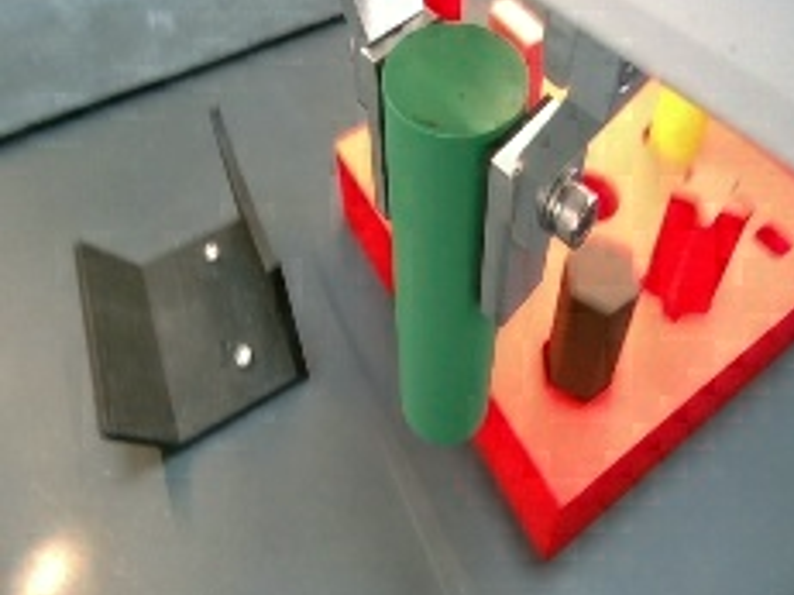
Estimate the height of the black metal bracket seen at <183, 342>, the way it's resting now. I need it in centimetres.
Its top is 6.1 cm up.
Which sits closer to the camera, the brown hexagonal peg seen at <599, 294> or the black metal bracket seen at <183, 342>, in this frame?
The brown hexagonal peg is in front.
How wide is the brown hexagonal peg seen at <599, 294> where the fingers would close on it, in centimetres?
It measures about 3.1 cm.
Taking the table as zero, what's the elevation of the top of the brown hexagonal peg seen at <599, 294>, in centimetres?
Its top is 9.9 cm up.
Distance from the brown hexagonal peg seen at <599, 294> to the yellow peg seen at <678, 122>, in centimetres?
The distance is about 15.0 cm.
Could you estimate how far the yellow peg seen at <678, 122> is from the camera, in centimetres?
I'd estimate 31.6 cm.
